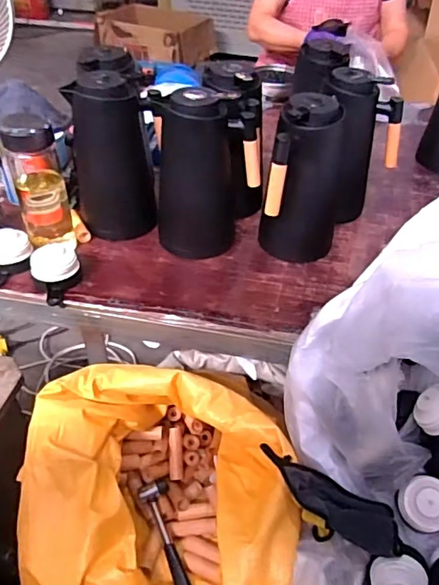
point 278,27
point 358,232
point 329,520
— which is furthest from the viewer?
point 278,27

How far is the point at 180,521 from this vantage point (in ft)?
2.511

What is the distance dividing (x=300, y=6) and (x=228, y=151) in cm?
99.5

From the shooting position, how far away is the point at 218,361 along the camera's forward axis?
936 millimetres

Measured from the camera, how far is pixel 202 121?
75.2 cm

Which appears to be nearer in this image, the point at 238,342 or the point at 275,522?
the point at 275,522

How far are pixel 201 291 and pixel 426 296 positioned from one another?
0.378m

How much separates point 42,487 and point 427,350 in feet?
1.692

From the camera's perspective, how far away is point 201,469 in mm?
803

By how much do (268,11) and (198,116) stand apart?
3.241ft

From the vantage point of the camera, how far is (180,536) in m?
0.755

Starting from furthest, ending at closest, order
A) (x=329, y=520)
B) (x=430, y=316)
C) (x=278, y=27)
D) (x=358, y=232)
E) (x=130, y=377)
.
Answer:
(x=278, y=27)
(x=358, y=232)
(x=130, y=377)
(x=329, y=520)
(x=430, y=316)

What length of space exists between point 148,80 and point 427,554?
129.5 cm

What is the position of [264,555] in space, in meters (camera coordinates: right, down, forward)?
(0.055, 0.317, 0.593)

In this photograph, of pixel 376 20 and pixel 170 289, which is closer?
pixel 170 289

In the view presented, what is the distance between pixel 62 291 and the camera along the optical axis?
0.793 meters

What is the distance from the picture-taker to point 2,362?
0.884 meters

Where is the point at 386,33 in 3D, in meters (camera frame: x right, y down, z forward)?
(0.528, -0.814, 1.571)

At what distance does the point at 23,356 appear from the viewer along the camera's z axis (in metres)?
1.598

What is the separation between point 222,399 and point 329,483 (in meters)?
0.186

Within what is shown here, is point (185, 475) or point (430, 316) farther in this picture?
point (185, 475)

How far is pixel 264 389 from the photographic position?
0.963 metres

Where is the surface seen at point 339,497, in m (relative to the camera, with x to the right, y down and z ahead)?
(0.163, 0.278, 0.660)
